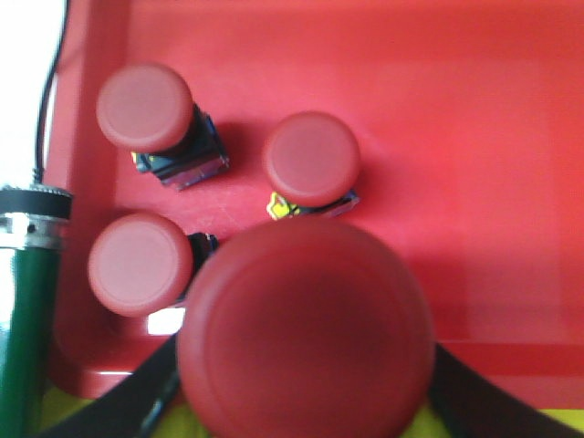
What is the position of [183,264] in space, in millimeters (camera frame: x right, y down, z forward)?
(-38, 20, 164)

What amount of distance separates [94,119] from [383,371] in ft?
0.726

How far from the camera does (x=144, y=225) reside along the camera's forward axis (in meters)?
0.167

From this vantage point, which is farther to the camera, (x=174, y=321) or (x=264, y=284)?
(x=174, y=321)

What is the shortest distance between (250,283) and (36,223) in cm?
14.7

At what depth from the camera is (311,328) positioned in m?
0.066

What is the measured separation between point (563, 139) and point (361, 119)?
10.8 centimetres

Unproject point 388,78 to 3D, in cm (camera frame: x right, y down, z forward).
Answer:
(5.6, -7.3, 25.6)

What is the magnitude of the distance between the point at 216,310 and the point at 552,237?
221 millimetres

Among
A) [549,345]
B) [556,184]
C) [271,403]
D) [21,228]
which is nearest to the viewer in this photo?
[271,403]

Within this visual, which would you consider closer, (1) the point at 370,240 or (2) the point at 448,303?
(1) the point at 370,240

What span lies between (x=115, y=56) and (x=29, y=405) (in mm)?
183

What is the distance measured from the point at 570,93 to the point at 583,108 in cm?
1.0

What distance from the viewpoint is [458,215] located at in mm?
238

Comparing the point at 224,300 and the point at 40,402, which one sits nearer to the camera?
the point at 224,300

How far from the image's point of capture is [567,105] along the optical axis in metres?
0.248

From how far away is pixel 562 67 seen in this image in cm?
25.3

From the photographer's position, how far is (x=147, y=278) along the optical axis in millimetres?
163

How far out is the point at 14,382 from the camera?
168 millimetres

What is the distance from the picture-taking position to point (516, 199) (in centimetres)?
23.8

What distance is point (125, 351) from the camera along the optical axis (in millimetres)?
215

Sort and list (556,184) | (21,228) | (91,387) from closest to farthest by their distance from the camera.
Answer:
1. (21,228)
2. (91,387)
3. (556,184)

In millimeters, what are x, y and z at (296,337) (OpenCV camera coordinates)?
(1, 19, 66)
